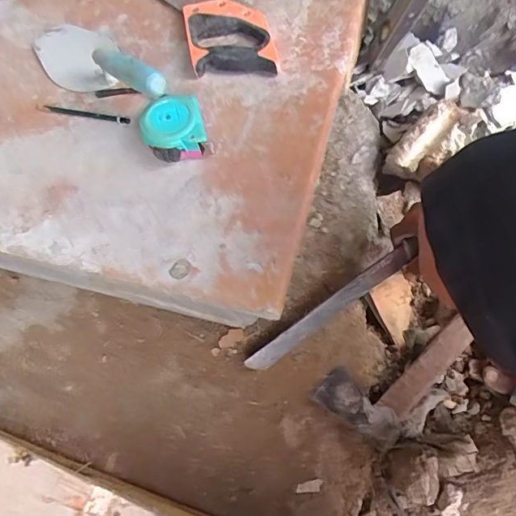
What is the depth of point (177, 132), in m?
0.530
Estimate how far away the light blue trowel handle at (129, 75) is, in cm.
53.3
